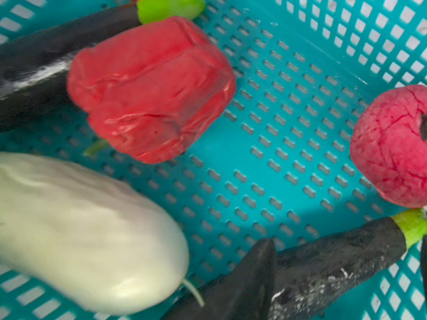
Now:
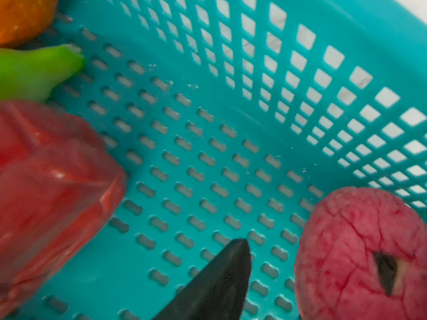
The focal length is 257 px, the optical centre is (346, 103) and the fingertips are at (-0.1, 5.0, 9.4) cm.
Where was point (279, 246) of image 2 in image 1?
[337, 142]
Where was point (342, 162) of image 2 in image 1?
[386, 76]
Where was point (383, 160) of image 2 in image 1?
[419, 62]
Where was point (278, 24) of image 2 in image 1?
out of view
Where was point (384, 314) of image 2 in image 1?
[417, 147]
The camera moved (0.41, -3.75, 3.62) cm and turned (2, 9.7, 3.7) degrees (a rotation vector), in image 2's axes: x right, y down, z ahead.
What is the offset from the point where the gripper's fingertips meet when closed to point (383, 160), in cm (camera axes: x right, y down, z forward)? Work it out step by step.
In image 1: (419, 62)
Lens distortion: small, but non-square pixels can throw off triangulation
Estimated depth ≈ 12.0 cm
Right of the camera ≈ 1.8 cm
Down from the camera ≈ 2.5 cm
From the fingertips = (right, down, depth) - fingertips = (1.8, 2.5, 12.0) - (-0.1, 5.0, 9.4) = (1.9, -2.5, 2.6) cm
Between the fingers? no
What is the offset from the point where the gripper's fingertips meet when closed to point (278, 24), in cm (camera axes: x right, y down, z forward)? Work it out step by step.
In image 1: out of view, so can't triangulate
Estimated depth ≈ 9.7 cm
Right of the camera ≈ -2.5 cm
Down from the camera ≈ -2.8 cm
From the fingertips = (right, down, depth) - fingertips = (-2.5, -2.8, 9.7) - (-0.1, 5.0, 9.4) = (-2.4, -7.8, 0.3) cm
Between the fingers? no
